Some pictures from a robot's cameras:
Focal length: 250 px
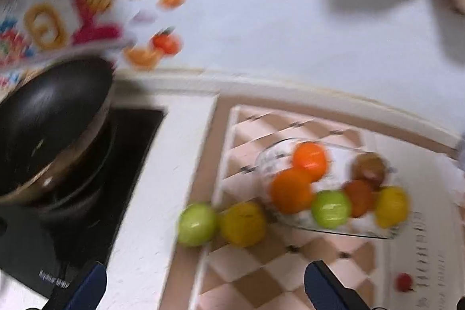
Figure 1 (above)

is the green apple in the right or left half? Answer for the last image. right
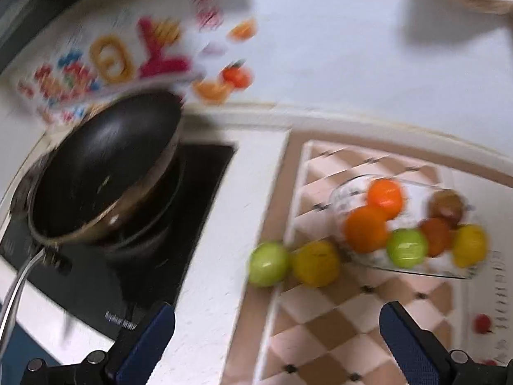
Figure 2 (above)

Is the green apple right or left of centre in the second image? right
